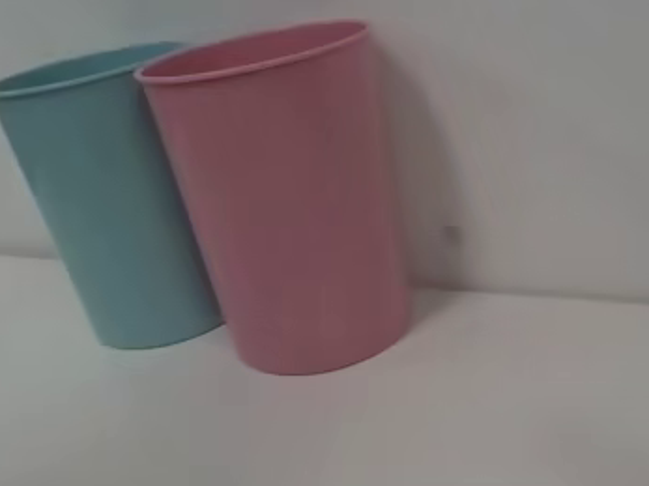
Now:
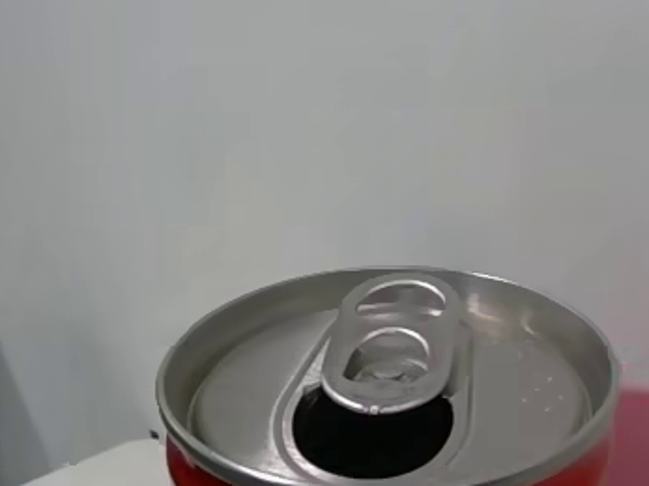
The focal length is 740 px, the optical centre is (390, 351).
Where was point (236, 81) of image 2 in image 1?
out of view
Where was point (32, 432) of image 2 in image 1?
out of view
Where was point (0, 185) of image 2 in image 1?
out of view
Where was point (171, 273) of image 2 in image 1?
out of view
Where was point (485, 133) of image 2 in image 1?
out of view
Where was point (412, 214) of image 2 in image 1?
out of view
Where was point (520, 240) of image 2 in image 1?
out of view
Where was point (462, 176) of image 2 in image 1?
out of view
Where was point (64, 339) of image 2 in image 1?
out of view
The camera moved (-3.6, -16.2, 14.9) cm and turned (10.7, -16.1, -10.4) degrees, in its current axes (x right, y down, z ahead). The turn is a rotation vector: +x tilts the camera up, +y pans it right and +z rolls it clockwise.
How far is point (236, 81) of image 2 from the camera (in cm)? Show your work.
In image 1: out of view, so can't triangulate
Depth by eye ≈ 66.7 cm
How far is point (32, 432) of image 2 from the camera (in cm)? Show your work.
In image 1: out of view, so can't triangulate
Depth by eye ≈ 151.7 cm
